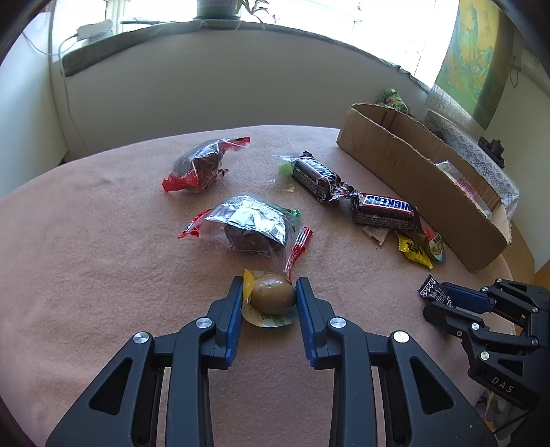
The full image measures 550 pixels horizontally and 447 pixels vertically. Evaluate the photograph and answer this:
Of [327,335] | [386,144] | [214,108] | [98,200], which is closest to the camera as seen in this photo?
[327,335]

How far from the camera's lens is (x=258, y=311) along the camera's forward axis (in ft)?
0.36

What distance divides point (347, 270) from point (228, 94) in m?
0.61

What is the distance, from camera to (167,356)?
6.3cm

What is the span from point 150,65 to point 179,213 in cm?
53.2

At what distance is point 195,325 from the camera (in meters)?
0.08

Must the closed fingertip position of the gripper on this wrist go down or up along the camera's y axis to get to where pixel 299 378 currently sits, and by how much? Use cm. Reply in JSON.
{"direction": "down", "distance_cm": 4.8}

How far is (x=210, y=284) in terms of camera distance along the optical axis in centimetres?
12.4

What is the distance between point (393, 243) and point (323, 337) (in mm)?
133

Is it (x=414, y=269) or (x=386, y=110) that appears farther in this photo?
(x=386, y=110)

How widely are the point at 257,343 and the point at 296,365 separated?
0.03 meters

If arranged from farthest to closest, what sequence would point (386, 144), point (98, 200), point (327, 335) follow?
point (386, 144) → point (98, 200) → point (327, 335)

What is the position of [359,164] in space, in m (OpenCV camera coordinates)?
(0.113, -0.081, 0.246)

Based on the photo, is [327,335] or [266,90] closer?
[327,335]

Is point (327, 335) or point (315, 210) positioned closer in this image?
point (327, 335)

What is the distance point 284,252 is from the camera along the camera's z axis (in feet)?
0.40

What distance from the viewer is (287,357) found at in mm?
102

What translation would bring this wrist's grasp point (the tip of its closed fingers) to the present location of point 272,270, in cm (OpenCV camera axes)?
(0.1, -0.7, 0.8)

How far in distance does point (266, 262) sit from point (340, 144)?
0.20 meters

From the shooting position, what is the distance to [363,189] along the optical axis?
21.1cm

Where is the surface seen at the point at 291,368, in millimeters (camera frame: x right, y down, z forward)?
(11, 78, 98)

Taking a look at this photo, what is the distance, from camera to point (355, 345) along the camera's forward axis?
0.209ft

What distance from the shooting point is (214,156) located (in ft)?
0.53

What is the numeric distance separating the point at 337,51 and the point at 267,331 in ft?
2.61

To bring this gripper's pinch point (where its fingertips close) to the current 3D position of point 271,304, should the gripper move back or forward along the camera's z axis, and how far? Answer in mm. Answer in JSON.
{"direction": "back", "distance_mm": 23}

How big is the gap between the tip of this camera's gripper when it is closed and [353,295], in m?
0.06

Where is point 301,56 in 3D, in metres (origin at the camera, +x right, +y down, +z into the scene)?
(0.096, -0.538, 0.498)
